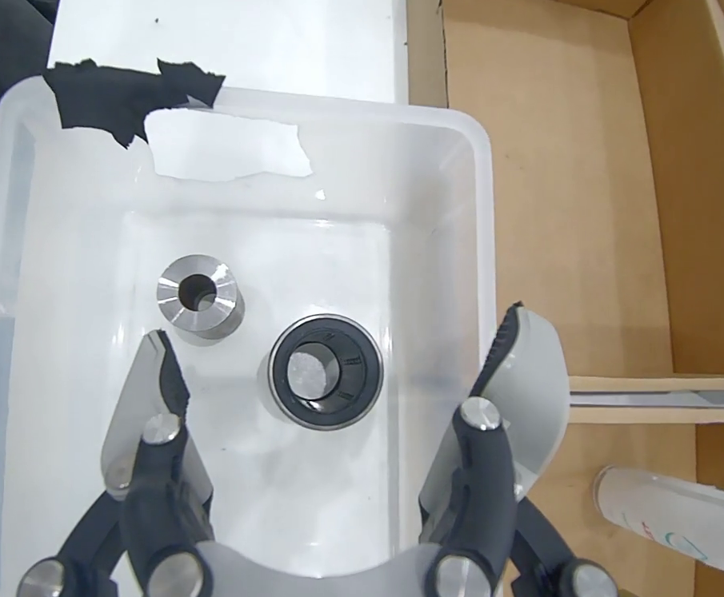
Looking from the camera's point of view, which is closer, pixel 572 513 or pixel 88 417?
pixel 88 417

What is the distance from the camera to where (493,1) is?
30.9 centimetres

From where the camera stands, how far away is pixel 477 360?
15.6 centimetres

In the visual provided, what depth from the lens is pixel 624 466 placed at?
26.3 cm

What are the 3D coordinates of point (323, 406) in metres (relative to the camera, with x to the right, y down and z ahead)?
(-0.019, 0.050, 0.174)

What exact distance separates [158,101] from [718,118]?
0.355 m

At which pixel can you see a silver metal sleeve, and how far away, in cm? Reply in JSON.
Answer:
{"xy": [198, 300], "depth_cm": 19.1}

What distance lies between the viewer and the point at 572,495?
251 mm

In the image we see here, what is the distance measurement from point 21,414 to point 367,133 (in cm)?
18.4

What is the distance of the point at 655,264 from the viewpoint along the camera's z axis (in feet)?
0.974

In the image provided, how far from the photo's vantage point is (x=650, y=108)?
1.037 feet

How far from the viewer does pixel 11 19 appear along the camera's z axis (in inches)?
12.26

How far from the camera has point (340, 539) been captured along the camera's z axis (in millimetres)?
220

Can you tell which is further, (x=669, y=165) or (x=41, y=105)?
(x=669, y=165)

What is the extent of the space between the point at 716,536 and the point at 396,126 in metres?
0.251

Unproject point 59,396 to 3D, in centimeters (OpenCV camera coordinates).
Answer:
(-16.3, 5.2, 18.8)

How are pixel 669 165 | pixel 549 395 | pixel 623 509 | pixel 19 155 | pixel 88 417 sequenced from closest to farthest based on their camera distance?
pixel 549 395, pixel 19 155, pixel 88 417, pixel 623 509, pixel 669 165

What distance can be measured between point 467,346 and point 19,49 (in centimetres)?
46.7

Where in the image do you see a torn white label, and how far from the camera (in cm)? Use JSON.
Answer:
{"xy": [230, 151], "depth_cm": 18.1}

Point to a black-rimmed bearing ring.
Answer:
(326,380)
